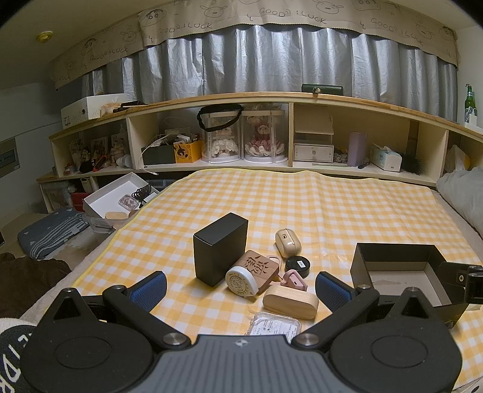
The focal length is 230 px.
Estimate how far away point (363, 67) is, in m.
0.79
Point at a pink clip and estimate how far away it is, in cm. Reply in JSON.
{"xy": [292, 280], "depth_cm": 36.1}
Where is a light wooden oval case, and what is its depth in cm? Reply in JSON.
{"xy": [295, 303], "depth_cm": 31.4}
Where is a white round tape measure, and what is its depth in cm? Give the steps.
Position in the image: (240, 281)
Opposite edges: (229, 270), (254, 295)
Size in pixels = √((254 − 229)² + (295 − 270)²) = 35 px
True size ≈ 5.8 cm
Distance = focal length × true size ÷ size in pixels = 230 × 5.8 ÷ 35 = 38.1 cm
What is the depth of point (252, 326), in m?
0.31
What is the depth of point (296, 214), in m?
0.59
